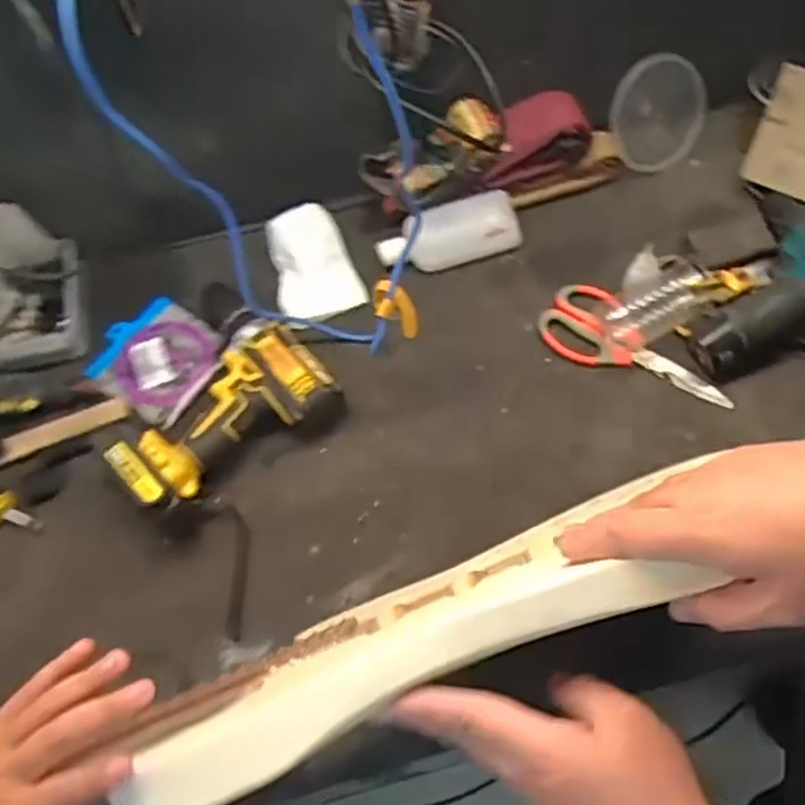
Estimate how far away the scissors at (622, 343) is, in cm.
79.5
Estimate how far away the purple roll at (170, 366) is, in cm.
81.3
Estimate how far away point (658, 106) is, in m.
0.86
